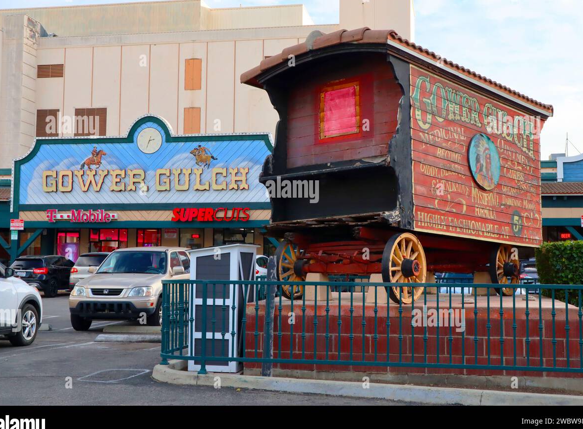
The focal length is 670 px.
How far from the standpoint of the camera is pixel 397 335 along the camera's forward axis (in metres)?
7.39

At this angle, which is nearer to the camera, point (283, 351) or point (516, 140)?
point (283, 351)

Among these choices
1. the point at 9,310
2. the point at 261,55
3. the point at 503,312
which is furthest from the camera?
the point at 261,55

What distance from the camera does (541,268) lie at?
31.8 ft

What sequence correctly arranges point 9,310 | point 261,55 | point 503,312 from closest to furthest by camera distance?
point 503,312
point 9,310
point 261,55

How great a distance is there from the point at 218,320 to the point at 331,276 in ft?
23.1

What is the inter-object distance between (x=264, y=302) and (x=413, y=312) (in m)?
1.77

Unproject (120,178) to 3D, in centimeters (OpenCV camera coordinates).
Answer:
(-808, -170, 3146)

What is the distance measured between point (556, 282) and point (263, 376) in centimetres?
410

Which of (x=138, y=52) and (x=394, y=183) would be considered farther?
(x=138, y=52)

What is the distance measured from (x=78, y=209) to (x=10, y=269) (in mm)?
21119

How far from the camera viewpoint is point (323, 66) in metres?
9.14

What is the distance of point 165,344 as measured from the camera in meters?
8.11

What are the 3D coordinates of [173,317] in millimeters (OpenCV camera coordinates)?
(-1463, 1270, 8223)

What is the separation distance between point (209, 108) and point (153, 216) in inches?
535

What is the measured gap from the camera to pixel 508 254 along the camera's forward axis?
1046 centimetres

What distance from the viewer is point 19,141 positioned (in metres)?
44.2

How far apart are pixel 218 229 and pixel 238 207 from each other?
18.2 feet

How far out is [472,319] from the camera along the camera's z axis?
24.0 ft

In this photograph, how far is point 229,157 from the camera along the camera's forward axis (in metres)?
30.5

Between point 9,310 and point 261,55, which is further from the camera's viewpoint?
point 261,55

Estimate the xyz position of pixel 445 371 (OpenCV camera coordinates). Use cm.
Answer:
(168, 172, 728)

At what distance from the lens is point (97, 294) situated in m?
13.4
